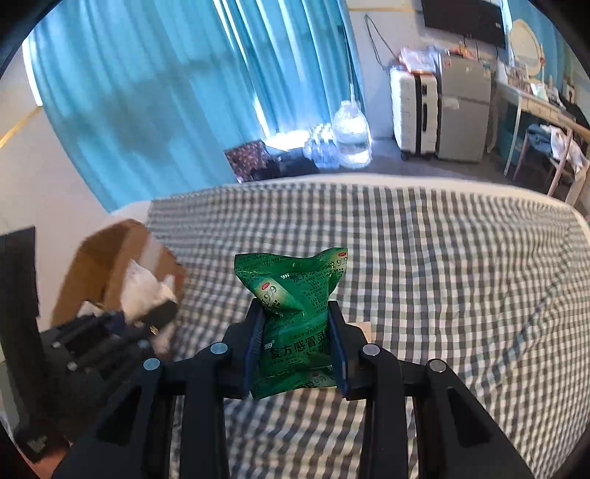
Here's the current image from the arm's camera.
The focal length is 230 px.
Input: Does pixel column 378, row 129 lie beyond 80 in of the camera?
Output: no
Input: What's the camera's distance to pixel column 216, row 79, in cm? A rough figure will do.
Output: approx. 120 cm
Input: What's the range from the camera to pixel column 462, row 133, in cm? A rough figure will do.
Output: approx. 109 cm
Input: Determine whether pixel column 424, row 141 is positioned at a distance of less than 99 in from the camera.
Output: yes
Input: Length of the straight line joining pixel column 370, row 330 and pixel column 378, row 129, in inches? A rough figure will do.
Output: approx. 73 in
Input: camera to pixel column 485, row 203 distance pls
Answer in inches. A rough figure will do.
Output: approx. 11 in
